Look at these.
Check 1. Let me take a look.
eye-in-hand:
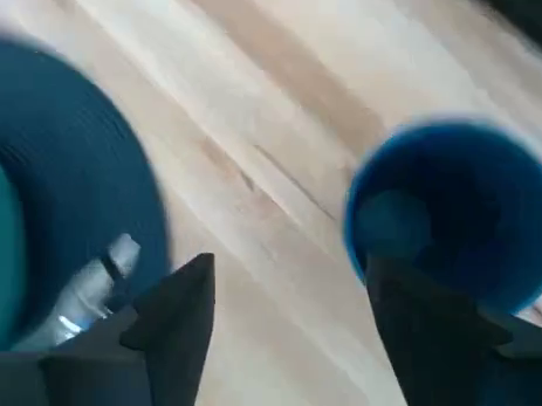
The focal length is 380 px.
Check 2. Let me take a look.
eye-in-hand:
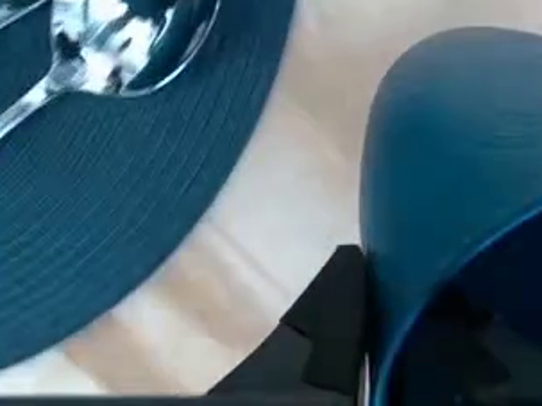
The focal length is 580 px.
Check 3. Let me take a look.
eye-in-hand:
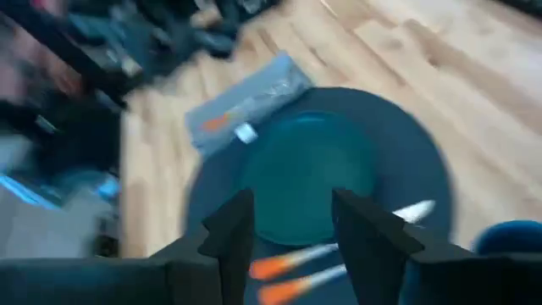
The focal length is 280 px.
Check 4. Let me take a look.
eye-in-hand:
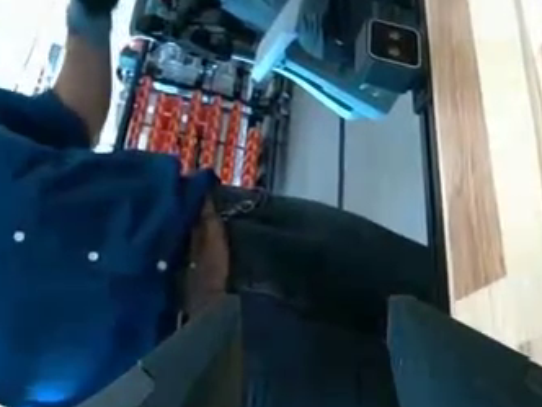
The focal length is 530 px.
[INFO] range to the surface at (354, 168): 182.0 centimeters.
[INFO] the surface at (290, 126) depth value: 261.9 centimeters.
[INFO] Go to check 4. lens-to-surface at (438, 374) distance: 8.0 centimeters.
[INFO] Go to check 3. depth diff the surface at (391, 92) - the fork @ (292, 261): 7.1 centimeters.
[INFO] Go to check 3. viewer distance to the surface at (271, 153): 44.6 centimeters.
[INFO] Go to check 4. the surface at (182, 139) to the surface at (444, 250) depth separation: 221.0 centimeters.
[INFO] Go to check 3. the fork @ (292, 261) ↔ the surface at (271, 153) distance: 17.1 centimeters.
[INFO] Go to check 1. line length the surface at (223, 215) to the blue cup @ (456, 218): 14.0 centimeters.
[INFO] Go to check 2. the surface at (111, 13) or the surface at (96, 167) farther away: The surface at (96, 167).
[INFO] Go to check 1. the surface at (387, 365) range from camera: 23.5 centimeters.
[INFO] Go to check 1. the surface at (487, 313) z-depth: 7.1 centimeters.
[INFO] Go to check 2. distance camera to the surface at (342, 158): 19.8 centimeters.
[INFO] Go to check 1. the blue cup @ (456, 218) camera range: 21.8 centimeters.
